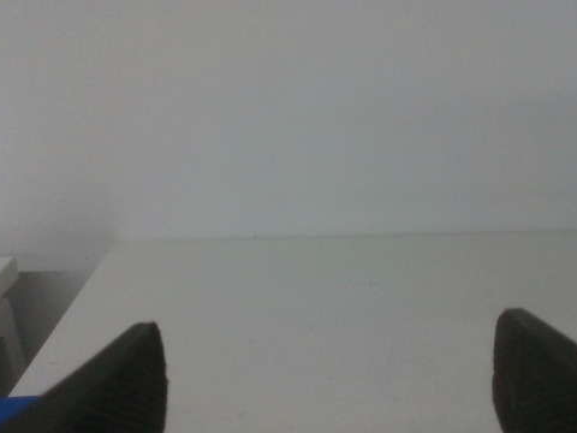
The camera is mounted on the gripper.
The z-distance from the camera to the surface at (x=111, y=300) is 0.550m.
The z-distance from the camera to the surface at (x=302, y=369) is 0.434m.
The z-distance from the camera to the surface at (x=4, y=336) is 0.627m.
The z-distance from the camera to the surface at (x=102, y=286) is 0.577m.
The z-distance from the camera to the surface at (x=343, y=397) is 0.402m.
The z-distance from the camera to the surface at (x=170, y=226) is 0.662m.
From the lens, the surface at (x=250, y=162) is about 0.629m away.
